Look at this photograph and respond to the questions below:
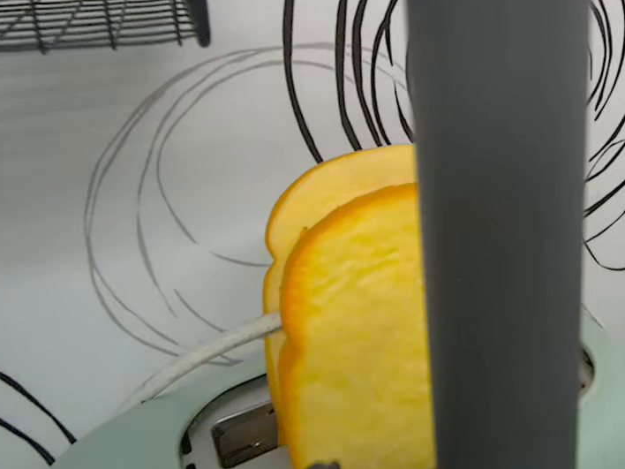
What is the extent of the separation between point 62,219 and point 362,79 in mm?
169

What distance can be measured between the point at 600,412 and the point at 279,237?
0.451 ft

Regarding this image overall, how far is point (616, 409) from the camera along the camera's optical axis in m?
0.21

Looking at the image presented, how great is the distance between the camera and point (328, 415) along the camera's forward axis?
209 millimetres

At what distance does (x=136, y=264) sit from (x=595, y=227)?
0.32 m

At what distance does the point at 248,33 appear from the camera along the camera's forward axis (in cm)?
34.2

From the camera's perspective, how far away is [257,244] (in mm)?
393

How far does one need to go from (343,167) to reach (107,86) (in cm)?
15.3

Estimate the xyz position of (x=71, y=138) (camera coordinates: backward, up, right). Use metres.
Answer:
(-0.350, 0.049, -0.114)

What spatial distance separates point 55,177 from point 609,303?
39.8 centimetres

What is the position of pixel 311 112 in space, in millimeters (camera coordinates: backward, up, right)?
(-366, 68, 1)

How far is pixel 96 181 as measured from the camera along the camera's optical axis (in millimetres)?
361

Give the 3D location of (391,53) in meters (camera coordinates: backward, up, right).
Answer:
(-0.359, 0.104, 0.047)

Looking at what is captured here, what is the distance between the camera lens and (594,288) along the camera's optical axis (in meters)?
0.46

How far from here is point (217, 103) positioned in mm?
355

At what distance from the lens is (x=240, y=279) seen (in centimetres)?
39.9

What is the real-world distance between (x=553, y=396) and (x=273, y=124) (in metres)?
0.32

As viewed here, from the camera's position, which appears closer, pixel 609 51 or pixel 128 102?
pixel 128 102

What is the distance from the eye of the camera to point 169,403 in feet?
0.87
